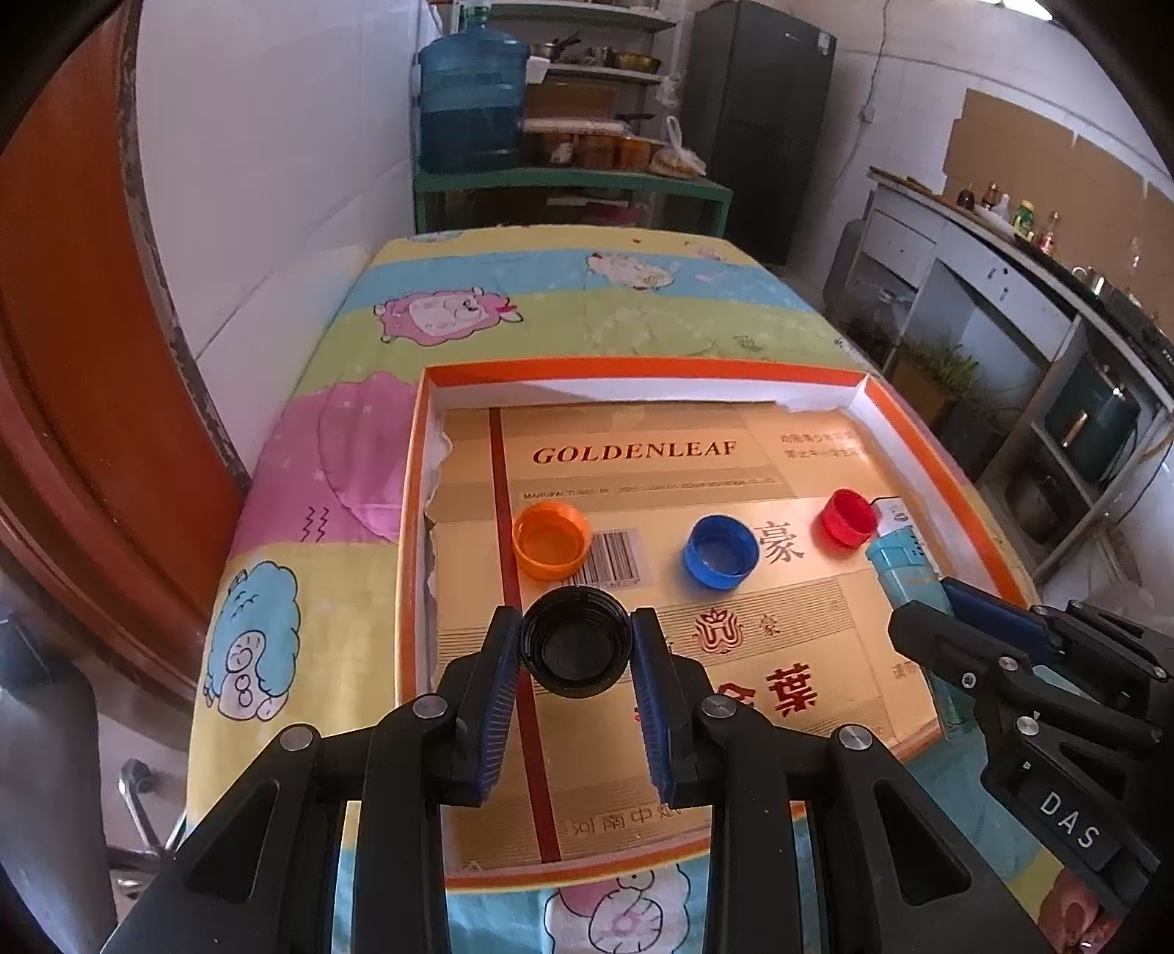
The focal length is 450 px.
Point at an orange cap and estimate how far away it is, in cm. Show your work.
Position in the image: (552, 539)
Opposite edges: (514, 543), (592, 538)
Size in pixels = √((592 − 514)² + (543 − 538)²) = 78 px
Physical size ≈ 3.2 cm
Distance = focal length × physical size ÷ size in pixels = 450 × 3.2 ÷ 78 = 18.5 cm
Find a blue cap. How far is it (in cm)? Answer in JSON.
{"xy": [720, 550], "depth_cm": 18.9}
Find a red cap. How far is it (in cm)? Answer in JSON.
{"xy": [847, 517], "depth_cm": 20.8}
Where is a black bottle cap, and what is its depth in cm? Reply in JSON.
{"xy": [575, 652], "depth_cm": 12.1}
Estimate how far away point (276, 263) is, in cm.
23.0
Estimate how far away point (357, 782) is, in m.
0.062
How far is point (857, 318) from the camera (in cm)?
135.1
